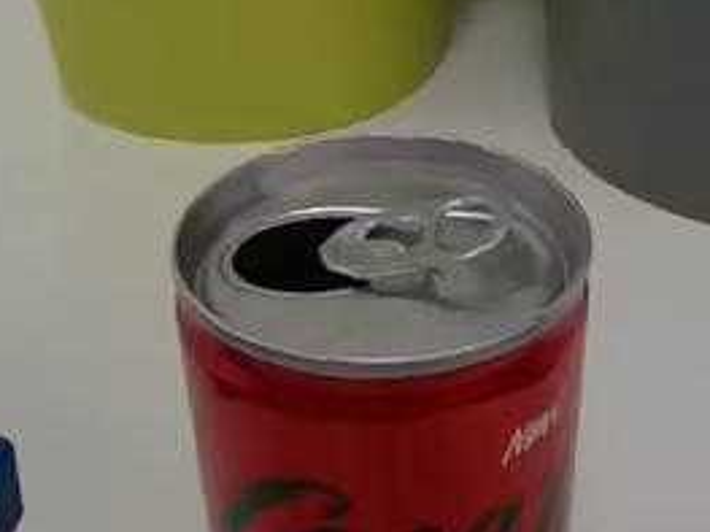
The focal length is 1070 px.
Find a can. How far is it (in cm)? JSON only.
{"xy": [384, 398], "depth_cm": 11.3}
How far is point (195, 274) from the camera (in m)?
0.130
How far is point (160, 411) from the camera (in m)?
0.257
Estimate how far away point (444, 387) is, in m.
0.114
